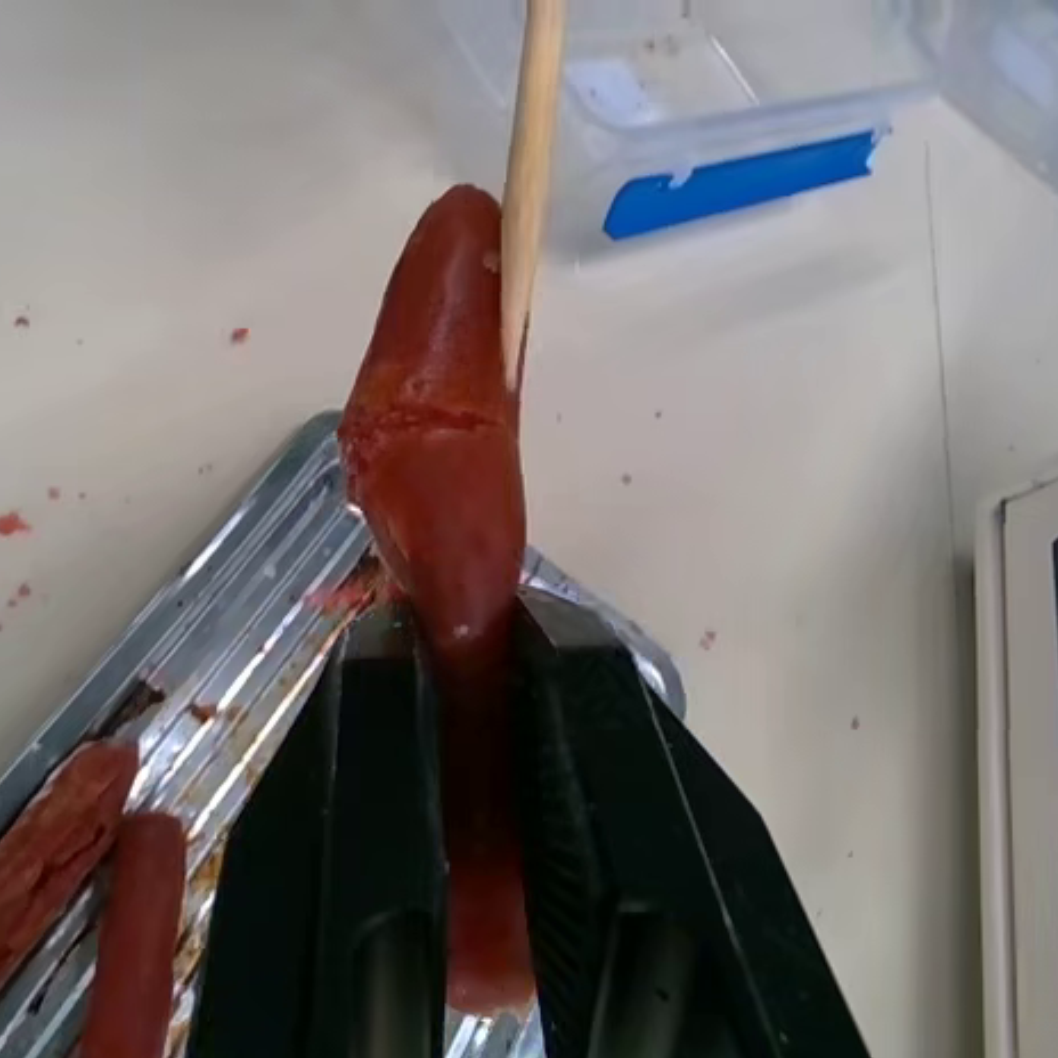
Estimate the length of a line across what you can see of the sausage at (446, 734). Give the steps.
True size: about 7.9 cm
Opposite edges: (417, 227), (463, 1010)
Size in pixels = sqrt((463 - 417)^2 + (1010 - 227)^2) = 784 px
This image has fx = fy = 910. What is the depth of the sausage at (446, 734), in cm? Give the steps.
Depth = focal length * true size / size in pixels = 910 * 7.9 / 784 = 9.2 cm
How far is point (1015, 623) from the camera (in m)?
0.29
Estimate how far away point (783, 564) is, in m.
0.31
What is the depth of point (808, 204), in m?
0.40
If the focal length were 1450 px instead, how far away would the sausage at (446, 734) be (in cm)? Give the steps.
Depth = focal length * true size / size in pixels = 1450 * 7.9 / 784 = 14.6 cm
